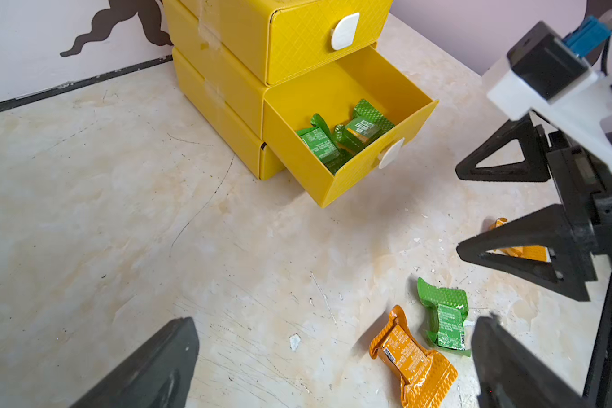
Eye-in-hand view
Please give the horizontal and the vertical move that line up the jaws with the orange packet near (424, 370). Report lengths in centimeters.
Answer:
The offset is 9.7 centimetres to the right and 22.0 centimetres down.
Robot, how far forward along the gripper's axis is the yellow drawer near (247, 146) from your fingertips? Report lengths in centimeters.
Answer:
Approximately 27.4 centimetres.
how much do we shift the wrist sideways to center the fingers on the yellow drawer near (247, 146)
Report lengths in centimeters.
Answer:
Around 9.6 centimetres to the left.
In this picture, how far from the camera is the orange packet near (424, 370)? Report lengths in centimeters.
Answer:
30.2 centimetres from the camera.
